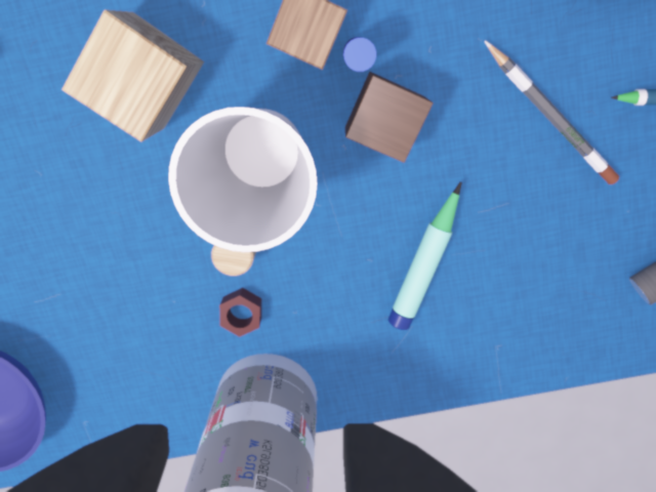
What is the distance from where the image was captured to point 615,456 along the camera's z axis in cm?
150.0

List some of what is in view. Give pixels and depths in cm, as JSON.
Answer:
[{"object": "block", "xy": [387, 117], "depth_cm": 32.6}, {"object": "cylinder", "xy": [359, 53], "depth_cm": 31.0}, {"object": "cup", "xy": [243, 178], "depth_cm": 37.0}, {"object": "cube", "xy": [306, 29], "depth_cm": 31.4}, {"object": "nut", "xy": [236, 322], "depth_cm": 40.0}, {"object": "marker", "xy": [424, 264], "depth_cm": 37.6}]

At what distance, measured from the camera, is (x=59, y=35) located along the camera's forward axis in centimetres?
34.7

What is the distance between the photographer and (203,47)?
0.349 meters

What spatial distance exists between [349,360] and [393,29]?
0.215 meters

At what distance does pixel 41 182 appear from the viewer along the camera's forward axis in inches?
14.82

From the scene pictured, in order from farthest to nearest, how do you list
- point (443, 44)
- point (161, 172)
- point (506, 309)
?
point (506, 309) > point (161, 172) > point (443, 44)

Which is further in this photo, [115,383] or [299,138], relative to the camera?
[115,383]

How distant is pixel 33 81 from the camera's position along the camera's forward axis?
356 millimetres

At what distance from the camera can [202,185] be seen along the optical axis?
324 millimetres

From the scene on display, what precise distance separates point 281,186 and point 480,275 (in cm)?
14.1

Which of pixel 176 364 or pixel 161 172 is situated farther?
pixel 176 364

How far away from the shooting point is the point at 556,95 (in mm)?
355

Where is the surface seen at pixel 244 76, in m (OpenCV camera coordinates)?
(-0.049, -0.099, 0.354)

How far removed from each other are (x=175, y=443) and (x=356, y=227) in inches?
8.22

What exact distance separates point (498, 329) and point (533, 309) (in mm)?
26

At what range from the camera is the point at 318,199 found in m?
0.378

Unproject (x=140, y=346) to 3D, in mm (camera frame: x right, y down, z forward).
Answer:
(-127, 69, 414)
